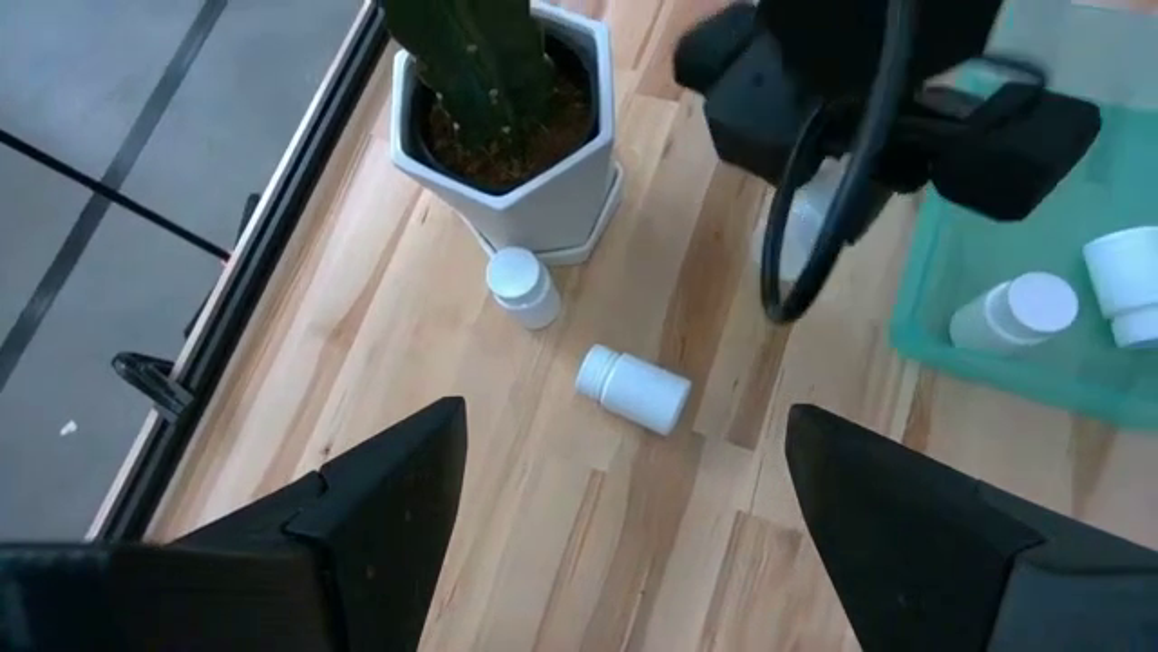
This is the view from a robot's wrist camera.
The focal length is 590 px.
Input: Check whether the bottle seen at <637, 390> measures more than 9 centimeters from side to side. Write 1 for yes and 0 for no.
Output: 0
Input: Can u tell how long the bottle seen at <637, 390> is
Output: Estimated 7.1 centimeters.
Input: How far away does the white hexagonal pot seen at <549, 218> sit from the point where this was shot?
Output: About 36.6 centimeters.
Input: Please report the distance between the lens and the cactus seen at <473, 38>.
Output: Maybe 26.4 centimeters.
